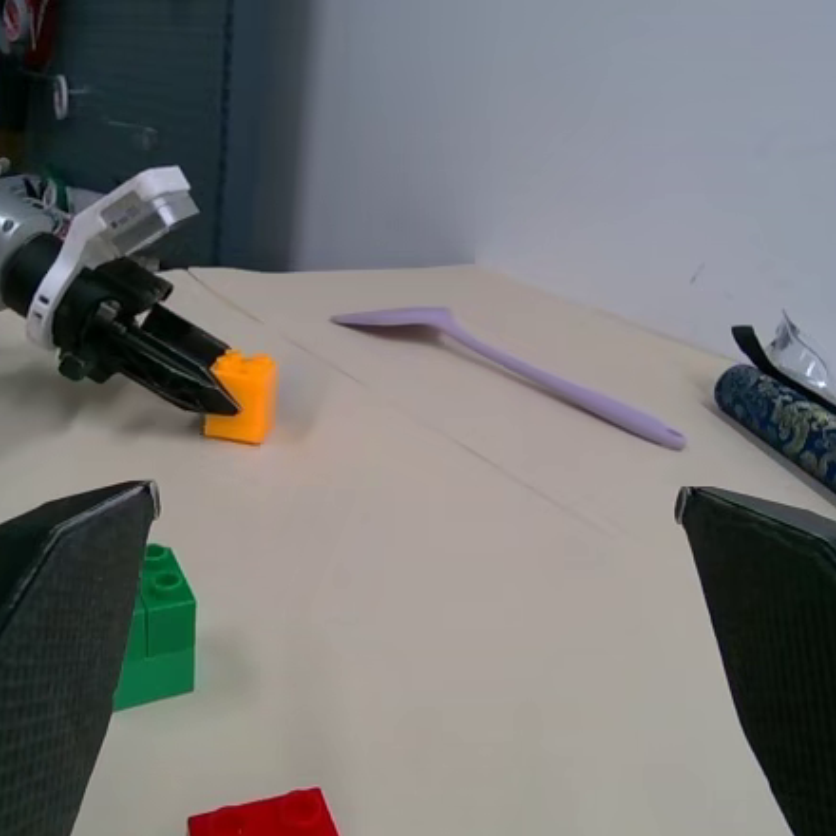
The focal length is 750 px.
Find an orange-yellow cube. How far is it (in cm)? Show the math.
Location: (249, 379)
Edge pixels: (236, 441), (248, 359)
Size in the image = sqrt((248 - 236)**2 + (441 - 359)**2) = 83 px
Real size ~ 4.5 cm
Distance from the camera = focal length * real size / size in the image = 750 * 4.5 / 83 = 40.7 cm
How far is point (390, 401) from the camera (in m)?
0.496
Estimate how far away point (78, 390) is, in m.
0.437
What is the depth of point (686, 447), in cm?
49.7
